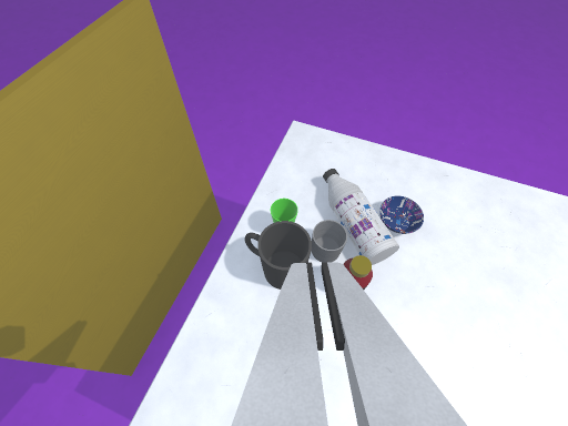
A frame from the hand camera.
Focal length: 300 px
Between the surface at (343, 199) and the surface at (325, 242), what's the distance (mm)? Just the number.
88

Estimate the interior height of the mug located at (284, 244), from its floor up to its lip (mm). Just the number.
98

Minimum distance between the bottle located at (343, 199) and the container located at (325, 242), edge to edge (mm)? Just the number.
12

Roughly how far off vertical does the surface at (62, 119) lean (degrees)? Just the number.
0

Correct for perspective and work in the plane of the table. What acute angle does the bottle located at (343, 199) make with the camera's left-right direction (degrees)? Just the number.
67

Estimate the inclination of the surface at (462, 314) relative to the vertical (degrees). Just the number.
90

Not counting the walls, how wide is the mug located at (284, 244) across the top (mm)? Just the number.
73

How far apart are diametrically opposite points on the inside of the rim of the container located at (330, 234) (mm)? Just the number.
55

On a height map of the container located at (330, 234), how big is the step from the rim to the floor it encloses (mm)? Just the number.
57

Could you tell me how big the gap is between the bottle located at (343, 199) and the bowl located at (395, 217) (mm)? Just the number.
7

